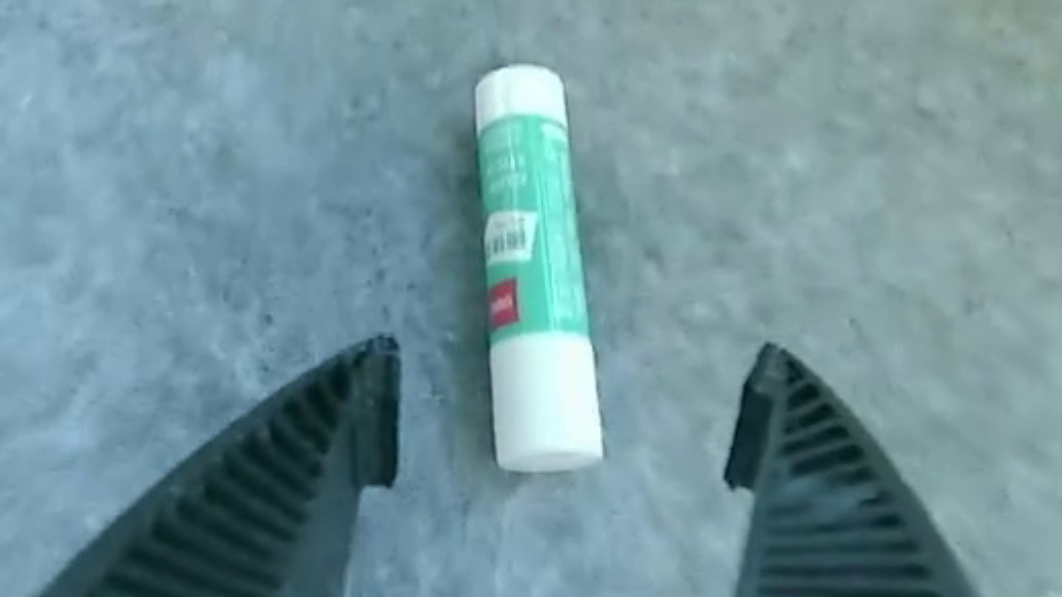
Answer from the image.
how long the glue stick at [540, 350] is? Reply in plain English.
Somewhere around 9 cm.
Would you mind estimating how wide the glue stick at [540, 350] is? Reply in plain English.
About 2 cm, judging by the image.
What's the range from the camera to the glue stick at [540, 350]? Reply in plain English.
17 cm.
